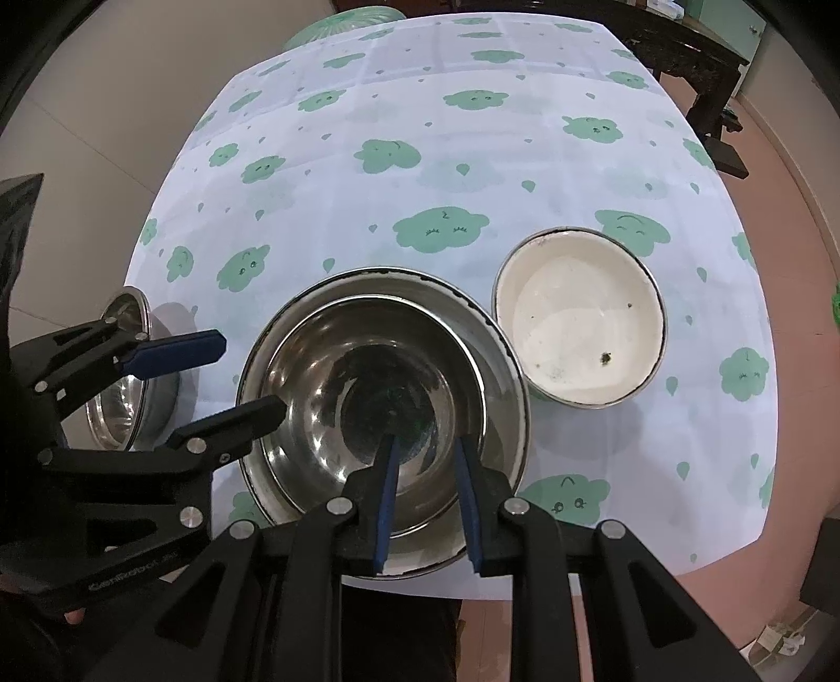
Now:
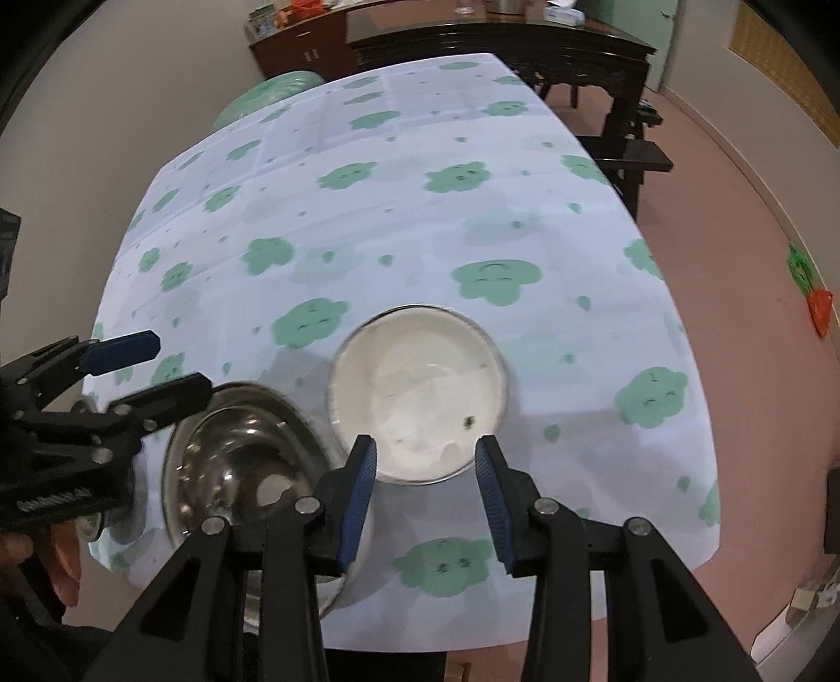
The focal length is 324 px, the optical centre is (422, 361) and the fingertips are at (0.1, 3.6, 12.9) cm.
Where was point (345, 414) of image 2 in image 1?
[503, 323]
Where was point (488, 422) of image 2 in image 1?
[631, 361]
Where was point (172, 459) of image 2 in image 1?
[262, 355]
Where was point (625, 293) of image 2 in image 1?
[732, 276]
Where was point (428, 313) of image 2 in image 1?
[596, 240]
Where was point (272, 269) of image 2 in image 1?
[393, 170]
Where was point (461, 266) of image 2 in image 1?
[602, 210]
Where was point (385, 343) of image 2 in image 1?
[540, 263]
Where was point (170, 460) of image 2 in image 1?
[260, 357]
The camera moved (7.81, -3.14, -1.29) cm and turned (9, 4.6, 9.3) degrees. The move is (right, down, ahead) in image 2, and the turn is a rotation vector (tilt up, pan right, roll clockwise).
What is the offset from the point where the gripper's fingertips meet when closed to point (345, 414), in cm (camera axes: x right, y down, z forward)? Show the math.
Match in image 1: (503, 323)
Lens distortion: small
Without the rotation = (503, 323) rotated by (-9, -4.6, -9.3) degrees = (472, 364)
Disparity in x = 472 - 345 = 127 px
Pixels from centre = 472 - 422 = 50 px
Depth = (focal length · move right - pixels from centre · move ahead) / disparity = (324 · 7.81 - 50 · (-1.29)) / 127 = (2530.44 - (-64.5)) / 127 = 2594.94 / 127 = 20.4 cm
Right of the camera ≈ -5.1 cm
Down from the camera ≈ 3.4 cm
Offset = (right, down, depth) - fingertips = (-5.1, 3.4, 20.4) - (0.1, 3.6, 12.9) = (-5.2, -0.2, 7.5) cm
Between the fingers? no
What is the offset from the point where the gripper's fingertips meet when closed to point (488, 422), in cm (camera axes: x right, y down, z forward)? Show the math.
Match in image 1: (631, 361)
Lens distortion: too large to triangulate
Depth by eye ≈ 20.4 cm
Right of the camera ≈ 4.2 cm
Down from the camera ≈ 4.0 cm
Offset = (right, down, depth) - fingertips = (4.2, 4.0, 20.4) - (0.1, 3.6, 12.9) = (4.1, 0.4, 7.5) cm
Between the fingers? no
